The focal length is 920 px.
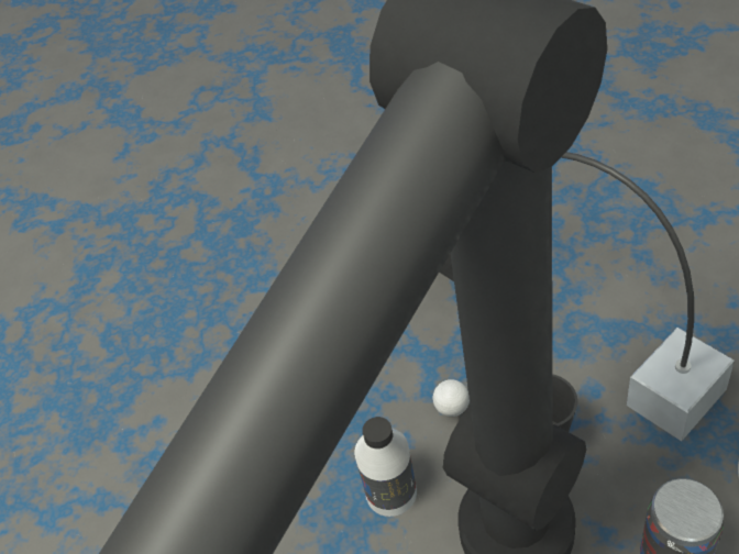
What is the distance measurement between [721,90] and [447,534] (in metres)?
0.851

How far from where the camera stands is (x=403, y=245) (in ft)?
1.497

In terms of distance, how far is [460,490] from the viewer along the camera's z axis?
39.75 inches

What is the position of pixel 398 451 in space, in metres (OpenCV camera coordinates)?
(0.030, 0.178, 0.936)

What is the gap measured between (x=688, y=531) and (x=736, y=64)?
0.892 m

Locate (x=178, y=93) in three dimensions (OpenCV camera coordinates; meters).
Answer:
(-0.326, -0.314, 1.585)

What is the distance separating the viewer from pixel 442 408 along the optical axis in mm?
1052

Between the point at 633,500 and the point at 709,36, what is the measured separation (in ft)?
2.883

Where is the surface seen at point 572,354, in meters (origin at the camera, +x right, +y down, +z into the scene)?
(0.248, 0.095, 1.112)

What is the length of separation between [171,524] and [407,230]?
17.8cm

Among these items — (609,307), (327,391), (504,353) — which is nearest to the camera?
(327,391)

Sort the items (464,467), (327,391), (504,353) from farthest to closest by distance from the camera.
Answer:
(464,467), (504,353), (327,391)

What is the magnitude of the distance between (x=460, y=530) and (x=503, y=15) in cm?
61.8

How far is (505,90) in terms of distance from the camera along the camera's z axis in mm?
465

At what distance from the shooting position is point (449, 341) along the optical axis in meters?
1.151

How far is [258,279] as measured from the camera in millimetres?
1266

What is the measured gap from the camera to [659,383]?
3.270ft

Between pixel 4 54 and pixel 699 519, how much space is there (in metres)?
1.483

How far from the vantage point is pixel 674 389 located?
988mm

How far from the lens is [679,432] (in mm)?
1003

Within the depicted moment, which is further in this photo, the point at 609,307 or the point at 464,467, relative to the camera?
the point at 609,307

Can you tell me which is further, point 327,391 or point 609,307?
point 609,307

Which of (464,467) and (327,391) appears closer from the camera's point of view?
(327,391)
